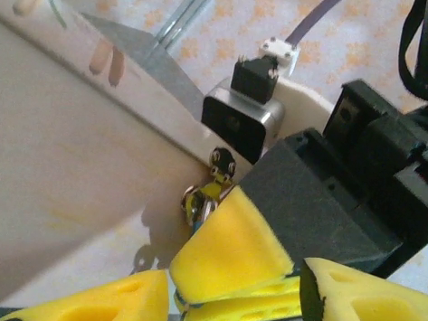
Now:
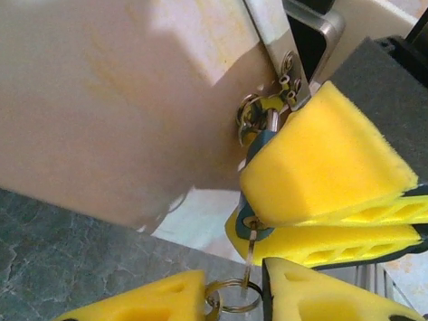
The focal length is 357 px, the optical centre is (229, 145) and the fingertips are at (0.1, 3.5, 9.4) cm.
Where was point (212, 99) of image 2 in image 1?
[155, 201]
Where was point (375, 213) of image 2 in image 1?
[276, 287]
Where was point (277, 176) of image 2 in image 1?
[194, 266]
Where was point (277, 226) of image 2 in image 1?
[198, 302]
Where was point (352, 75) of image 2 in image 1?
[258, 178]
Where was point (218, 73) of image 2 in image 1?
[154, 183]
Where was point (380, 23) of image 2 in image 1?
[310, 111]
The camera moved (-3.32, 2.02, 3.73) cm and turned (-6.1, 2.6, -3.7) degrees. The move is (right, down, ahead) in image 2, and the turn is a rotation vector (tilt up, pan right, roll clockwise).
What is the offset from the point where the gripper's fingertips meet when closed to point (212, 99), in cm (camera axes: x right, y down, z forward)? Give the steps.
Match in image 1: (155, 201)
Lens distortion: small
Corrected for the turn = (155, 201) rotated by (6.1, -2.6, 3.7) degrees = (137, 158)
Parallax in x = 137 − 212 = -75 px
Pixels from centre = 137 − 229 = -92 px
Depth = (focal length × move right − pixels from centre × move ahead) / parallax = (357 × (-3.32) − (-92) × 3.73) / (-75) = (-1185.24 − (-343.16)) / (-75) = -842.08 / (-75) = 11.2 cm
Right of the camera = (x − centre x) × depth / focal length = (212 − 229) × 11.2 / 357 = -0.5 cm
Down from the camera = (y − centre y) × depth / focal length = (99 − 145) × 11.2 / 357 = -1.4 cm
From the fingertips = (right, down, depth) − fingertips = (-0.5, -1.4, 11.2) − (0.1, 3.5, 9.4) = (-0.6, -4.9, 1.8) cm
Would the fingertips close on that exact spot? no
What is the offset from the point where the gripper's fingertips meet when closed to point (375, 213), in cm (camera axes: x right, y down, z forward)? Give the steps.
Match in image 1: (276, 287)
Lens distortion: small
Corrected for the turn = (276, 287) rotated by (6.1, -2.6, 3.7) degrees = (251, 246)
Parallax in x = 251 − 375 = -124 px
Pixels from centre = 251 − 229 = 22 px
Depth = (focal length × move right − pixels from centre × move ahead) / parallax = (357 × (-3.32) − 22 × 3.73) / (-124) = (-1185.24 − 82.06) / (-124) = -1267.3 / (-124) = 10.2 cm
Right of the camera = (x − centre x) × depth / focal length = (375 − 229) × 10.2 / 357 = 4.2 cm
Down from the camera = (y − centre y) × depth / focal length = (213 − 145) × 10.2 / 357 = 1.9 cm
From the fingertips = (right, down, depth) − fingertips = (4.2, 1.9, 10.2) − (0.1, 3.5, 9.4) = (4.1, -1.6, 0.8) cm
Would the fingertips close on that exact spot? maybe
